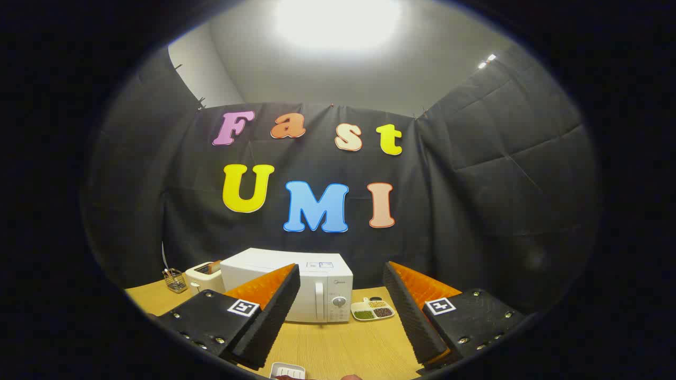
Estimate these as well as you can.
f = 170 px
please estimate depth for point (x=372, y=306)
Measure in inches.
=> 19.7 in
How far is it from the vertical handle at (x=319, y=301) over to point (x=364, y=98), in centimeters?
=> 266.3 cm
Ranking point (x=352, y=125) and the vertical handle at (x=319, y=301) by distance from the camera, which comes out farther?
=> point (x=352, y=125)
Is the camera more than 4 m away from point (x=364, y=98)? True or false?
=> false
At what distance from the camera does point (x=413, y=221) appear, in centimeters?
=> 94.1 cm
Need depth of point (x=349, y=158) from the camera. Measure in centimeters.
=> 103.2 cm
